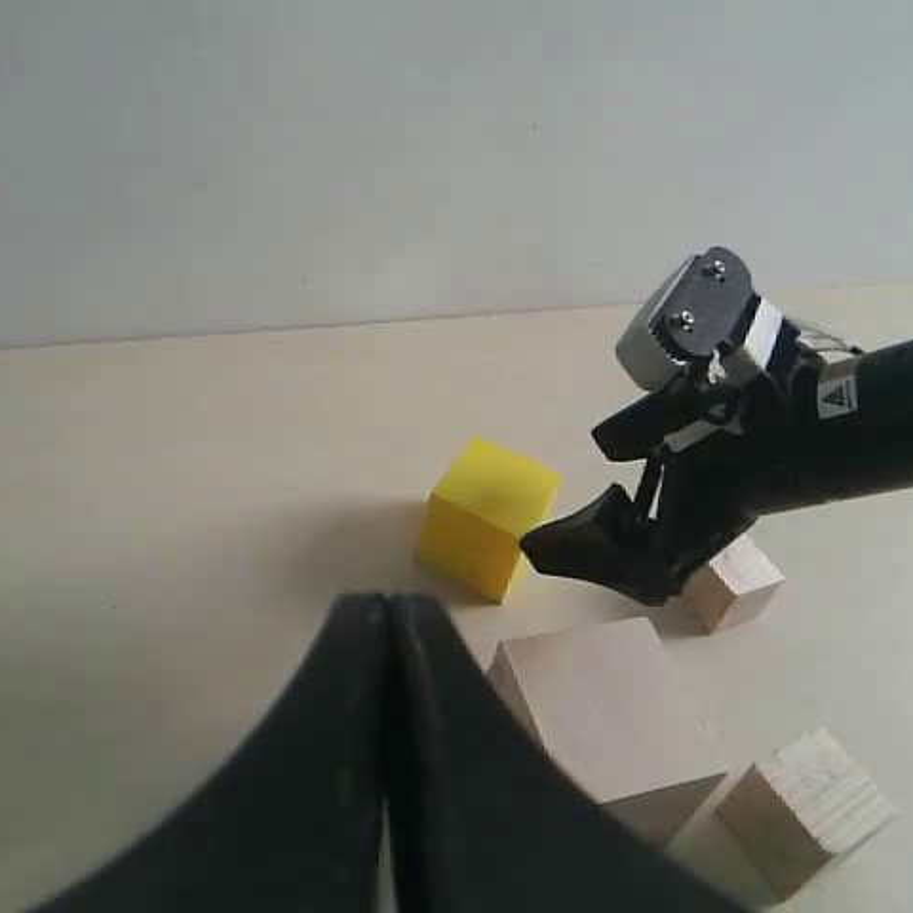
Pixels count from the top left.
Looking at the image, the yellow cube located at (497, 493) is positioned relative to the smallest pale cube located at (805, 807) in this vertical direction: up.
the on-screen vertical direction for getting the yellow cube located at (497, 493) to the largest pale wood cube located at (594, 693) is down
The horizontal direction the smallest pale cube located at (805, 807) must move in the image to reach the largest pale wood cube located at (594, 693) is left.
